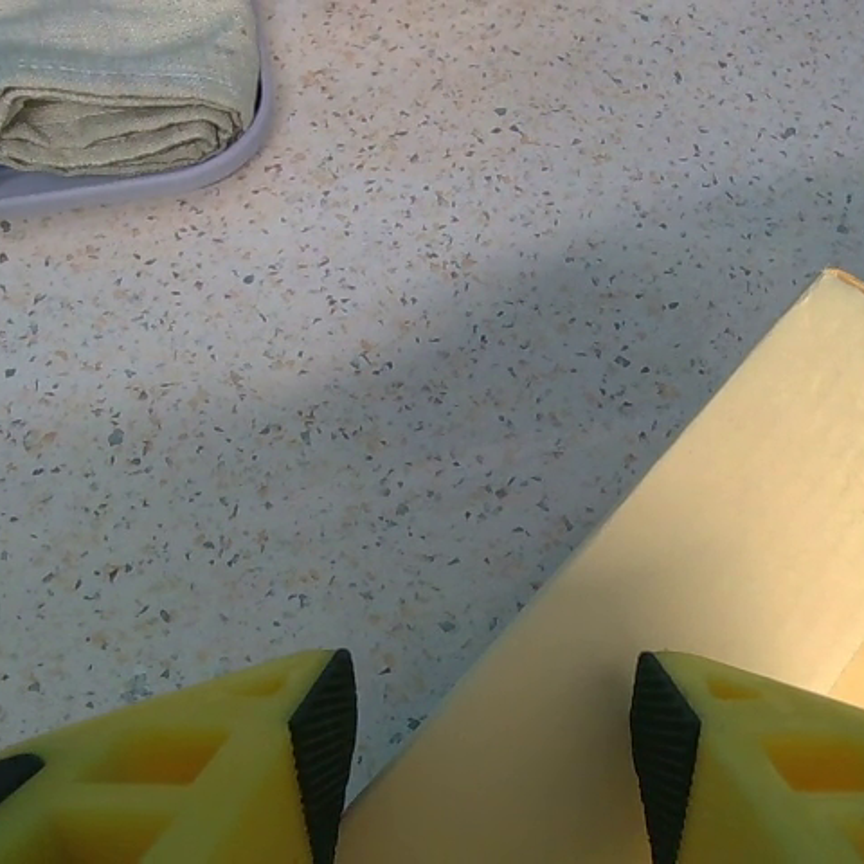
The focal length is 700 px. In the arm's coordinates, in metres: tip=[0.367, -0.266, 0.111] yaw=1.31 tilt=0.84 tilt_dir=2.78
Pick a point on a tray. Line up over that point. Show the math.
Tray: pixel (9, 193)
Going straight down, the gripper lands at: (492, 688)
Offset right in the picture ~ -0.139 m
Offset up in the picture ~ 0.140 m
Picture right, in the arm's axes = (cos(yaw), sin(yaw)) = (cos(1.31), sin(1.31)) = (0.258, 0.966)
Picture up, in the arm's axes = (-sin(yaw), cos(yaw)) = (-0.966, 0.258)
Move = offset right * picture right + offset up * picture up = -0.139 * (0.258, 0.966) + 0.140 * (-0.966, 0.258) = (-0.171, -0.098) m
Goal = tip + move = (0.367, -0.266) + (-0.171, -0.098) = (0.196, -0.364) m
Length of the move = sqrt((-0.171)**2 + (-0.098)**2) = 0.197 m
Already lined up (within 0.02 m)? 0.197 >= 0.02, so no
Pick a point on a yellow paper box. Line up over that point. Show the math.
Yellow paper box: pixel (769, 553)
Going straight down, the gripper lands at: (492, 688)
Offset right in the picture ~ 0.040 m
Offset up in the picture ~ 0.019 m
Picture right, in the arm's axes = (cos(yaw), sin(yaw)) = (cos(1.31), sin(1.31)) = (0.258, 0.966)
Picture up, in the arm's axes = (-sin(yaw), cos(yaw)) = (-0.966, 0.258)
Move = offset right * picture right + offset up * picture up = 0.040 * (0.258, 0.966) + 0.019 * (-0.966, 0.258) = (-0.008, 0.044) m
Goal = tip + move = (0.367, -0.266) + (-0.008, 0.044) = (0.359, -0.222) m
Length of the move = sqrt((-0.008)**2 + 0.044**2) = 0.045 m
Already lined up (within 0.02 m)? 0.045 >= 0.02, so no
